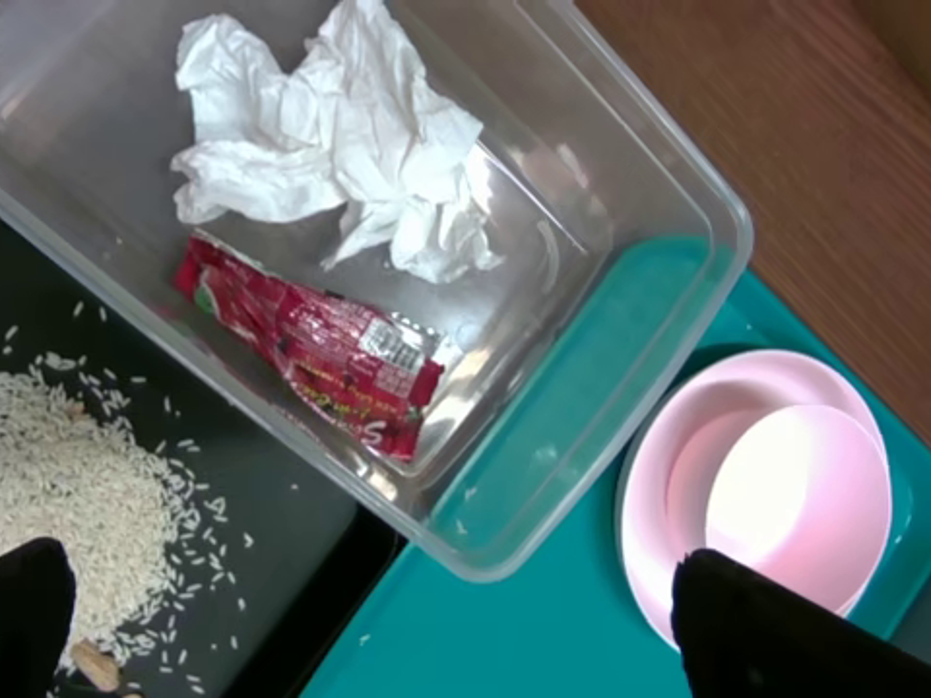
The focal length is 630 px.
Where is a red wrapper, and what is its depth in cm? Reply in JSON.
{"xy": [317, 349], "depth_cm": 29.8}
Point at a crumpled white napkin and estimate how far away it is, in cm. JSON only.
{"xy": [334, 144], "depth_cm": 26.2}
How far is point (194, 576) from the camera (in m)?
0.309
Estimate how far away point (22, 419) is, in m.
0.288
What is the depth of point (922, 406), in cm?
41.5
